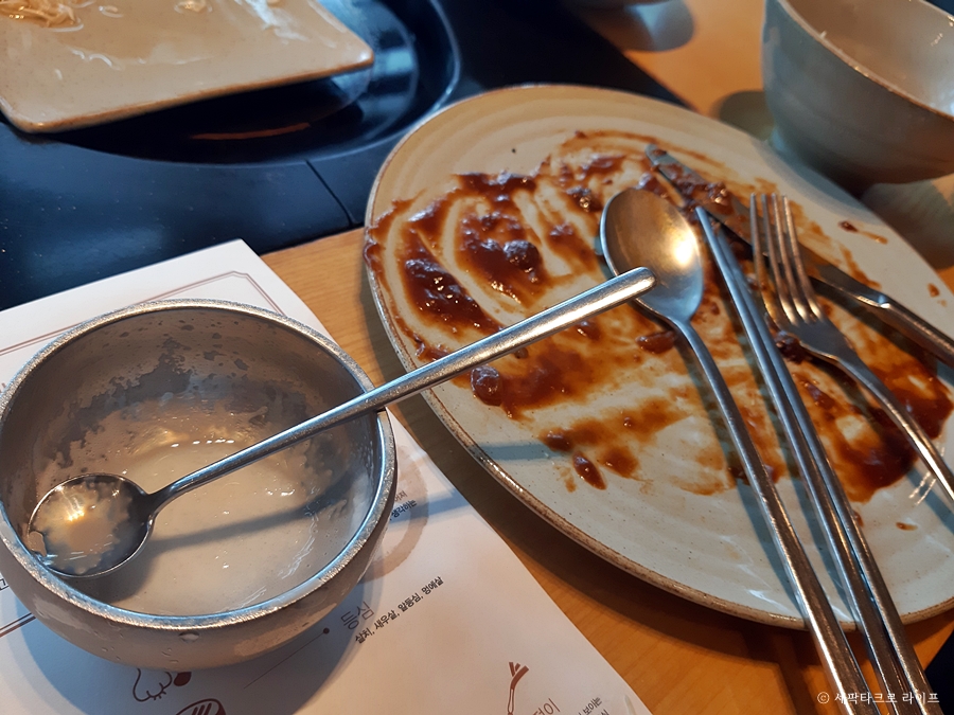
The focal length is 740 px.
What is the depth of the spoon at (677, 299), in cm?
23.6
